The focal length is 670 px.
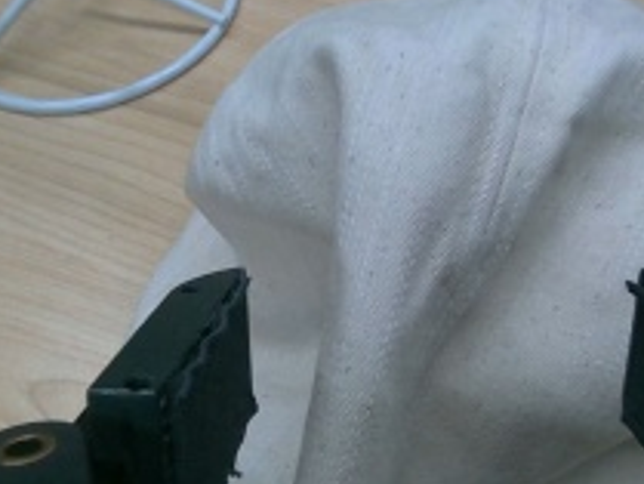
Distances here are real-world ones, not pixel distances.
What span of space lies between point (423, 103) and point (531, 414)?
6.1 cm

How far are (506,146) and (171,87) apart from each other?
20.8 cm

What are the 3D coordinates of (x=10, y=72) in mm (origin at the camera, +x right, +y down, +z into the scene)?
(-136, -74, 310)

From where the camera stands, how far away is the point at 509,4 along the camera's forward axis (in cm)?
12.8

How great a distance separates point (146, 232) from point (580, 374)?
0.174 meters

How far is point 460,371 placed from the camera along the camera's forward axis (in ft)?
0.402

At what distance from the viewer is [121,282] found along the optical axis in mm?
240

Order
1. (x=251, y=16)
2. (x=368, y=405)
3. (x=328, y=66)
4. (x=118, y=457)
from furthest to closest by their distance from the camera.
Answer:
(x=251, y=16) → (x=328, y=66) → (x=368, y=405) → (x=118, y=457)

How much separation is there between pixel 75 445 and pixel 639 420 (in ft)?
0.237

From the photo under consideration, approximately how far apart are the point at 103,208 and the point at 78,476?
209 millimetres

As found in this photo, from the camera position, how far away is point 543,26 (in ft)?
0.411

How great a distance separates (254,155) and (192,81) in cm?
16.3

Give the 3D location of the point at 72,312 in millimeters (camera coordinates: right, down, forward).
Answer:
(-84, 24, 235)

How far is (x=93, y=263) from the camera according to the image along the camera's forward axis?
0.808 feet

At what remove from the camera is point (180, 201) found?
0.257 m

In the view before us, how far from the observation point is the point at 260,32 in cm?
30.7

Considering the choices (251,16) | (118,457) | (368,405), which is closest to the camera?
(118,457)

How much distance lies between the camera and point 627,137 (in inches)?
4.94

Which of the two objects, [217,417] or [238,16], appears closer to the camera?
[217,417]

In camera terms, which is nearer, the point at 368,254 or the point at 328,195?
the point at 368,254

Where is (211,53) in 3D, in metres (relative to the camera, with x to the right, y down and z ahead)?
(-0.048, -0.082, 0.302)

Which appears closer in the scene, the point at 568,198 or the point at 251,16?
the point at 568,198

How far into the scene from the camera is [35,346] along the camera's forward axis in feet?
0.753
